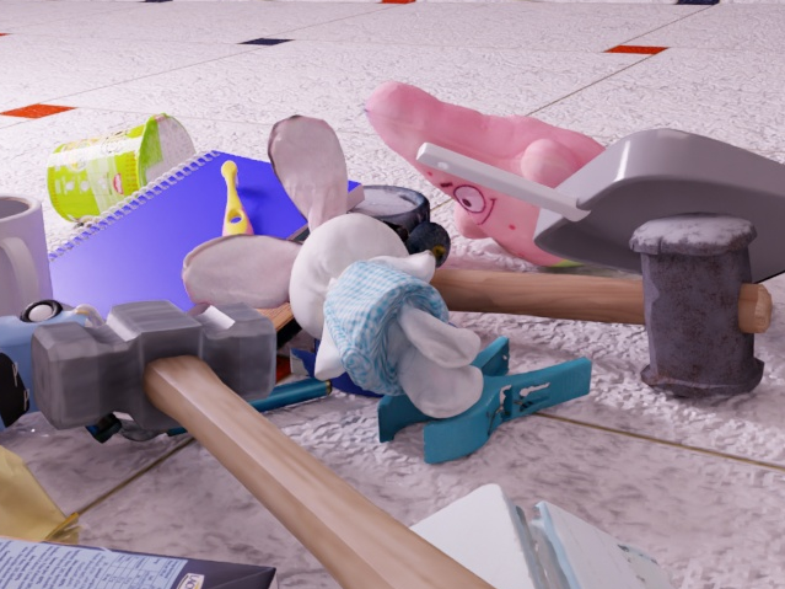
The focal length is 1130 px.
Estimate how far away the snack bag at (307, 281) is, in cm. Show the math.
Opposite edges: (188, 294), (407, 252)
Physical size ≈ 14.2 cm
Size in pixels = √((407 - 188)² + (294 - 252)²) = 223 px
Depth = focal length · physical size / size in pixels = 1130 · 14.2 / 223 = 72.0 cm
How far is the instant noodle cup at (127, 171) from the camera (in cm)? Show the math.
Opposite edges: (50, 202), (179, 121)
Physical size ≈ 13.1 cm
Size in pixels = √((179 - 50)² + (202 - 121)²) = 152 px
Depth = focal length · physical size / size in pixels = 1130 · 13.1 / 152 = 97.4 cm
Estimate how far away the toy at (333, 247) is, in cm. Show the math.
Opposite edges: (214, 238), (469, 409)
Physical size ≈ 16.8 cm
Size in pixels = √((469 - 214)² + (409 - 238)²) = 307 px
Depth = focal length · physical size / size in pixels = 1130 · 16.8 / 307 = 61.8 cm
